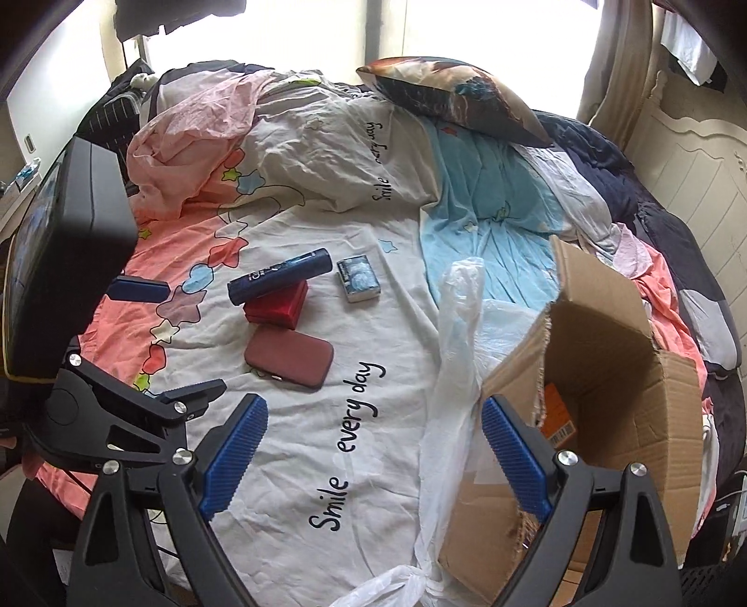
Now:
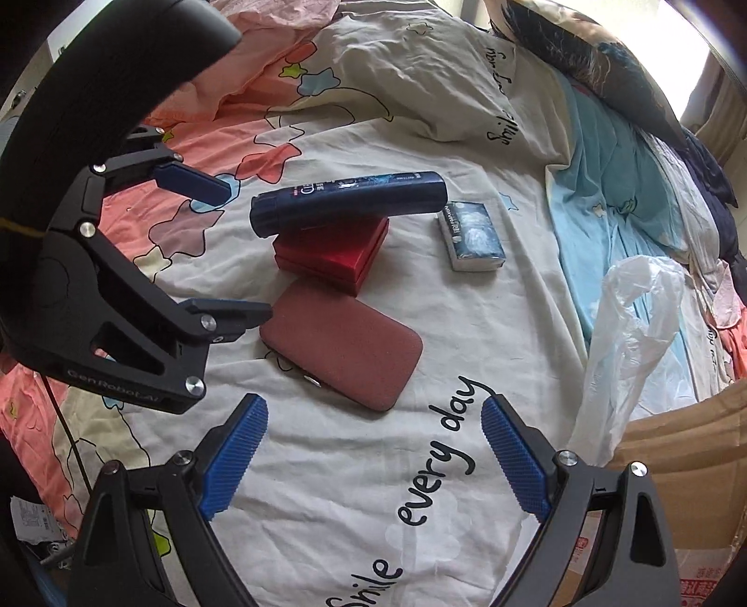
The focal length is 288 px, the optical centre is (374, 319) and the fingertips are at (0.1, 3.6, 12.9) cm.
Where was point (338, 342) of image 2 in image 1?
[287, 355]
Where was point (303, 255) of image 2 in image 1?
[261, 311]
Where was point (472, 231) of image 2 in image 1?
[356, 276]
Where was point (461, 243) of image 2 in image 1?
[350, 286]
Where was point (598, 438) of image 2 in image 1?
[468, 384]
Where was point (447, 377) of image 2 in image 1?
[352, 364]
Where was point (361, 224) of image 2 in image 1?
[290, 288]
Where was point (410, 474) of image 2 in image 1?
[339, 420]
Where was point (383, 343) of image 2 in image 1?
[312, 352]
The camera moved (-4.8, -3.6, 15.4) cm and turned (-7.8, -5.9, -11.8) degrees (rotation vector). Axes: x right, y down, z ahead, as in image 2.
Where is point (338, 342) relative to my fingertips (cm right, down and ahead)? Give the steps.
Match in image 1: (287, 355)
Lens distortion: small
Corrected for the turn = (287, 355) rotated by (7.8, 5.9, 11.8) degrees = (317, 300)
Disparity in y = 300 − 342 = -42 px
Pixels from centre = 300 − 319 = -19 px
Depth = (focal length × move down − pixels from centre × move ahead) / disparity = (288 × (-3.6) − (-19) × 15.4) / (-42) = (-1036.8 − (-292.6)) / (-42) = -744.2 / (-42) = 17.7 cm
Right of the camera = (x − centre x) × depth / focal length = (338 − 374) × 17.7 / 288 = -2.2 cm
Down from the camera = (y − centre y) × depth / focal length = (342 − 319) × 17.7 / 288 = 1.4 cm
From the fingertips = (right, down, depth) − fingertips = (-2.2, 1.4, 17.7) − (0.1, 3.6, 12.9) = (-2.3, -2.2, 4.8) cm
If I closed now, would that point be between the fingertips? no
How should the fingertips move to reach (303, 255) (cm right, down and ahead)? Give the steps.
Match in image 1: (261, 311)
Lens distortion: small
Corrected for the turn = (261, 311) rotated by (7.8, 5.9, 11.8) degrees = (300, 253)
Disparity in x = 300 − 303 = -3 px, too small to triangulate
Depth ≈ 19.4 cm
Right of the camera ≈ -4.9 cm
Down from the camera ≈ -4.5 cm
From the fingertips = (right, down, depth) − fingertips = (-4.9, -4.5, 19.4) − (0.1, 3.6, 12.9) = (-5.0, -8.1, 6.5) cm
If I closed now, would that point be between the fingertips? no
